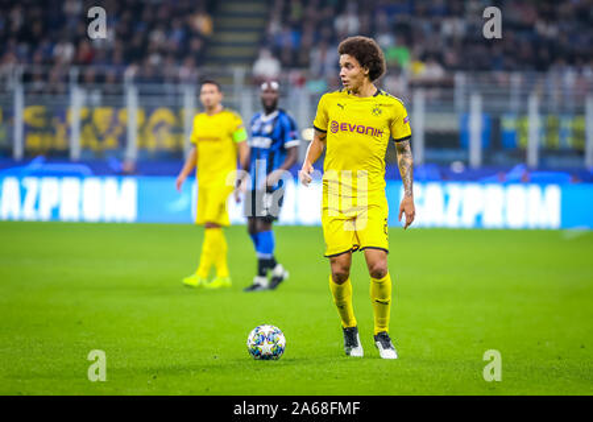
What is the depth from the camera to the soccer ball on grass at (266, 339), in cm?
1429.7
